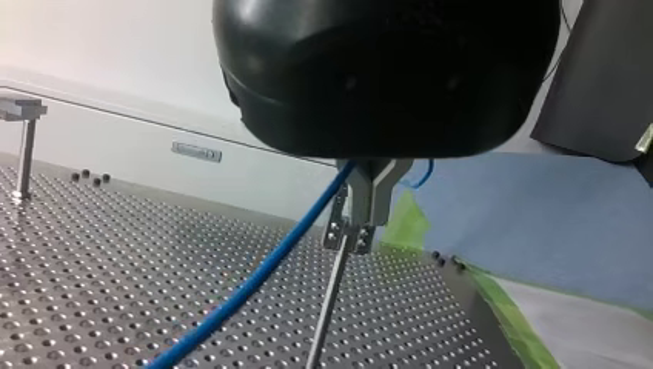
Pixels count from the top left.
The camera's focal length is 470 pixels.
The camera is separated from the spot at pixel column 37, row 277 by 37.4 cm.
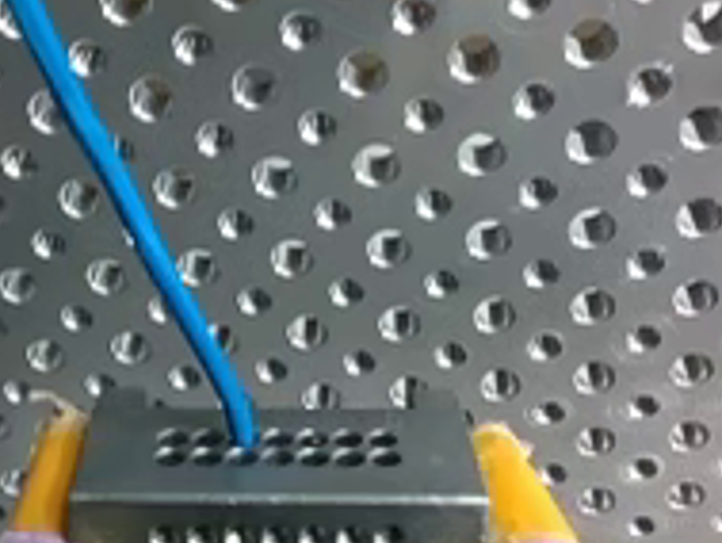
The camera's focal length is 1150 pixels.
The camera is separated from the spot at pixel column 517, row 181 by 22.6 cm.
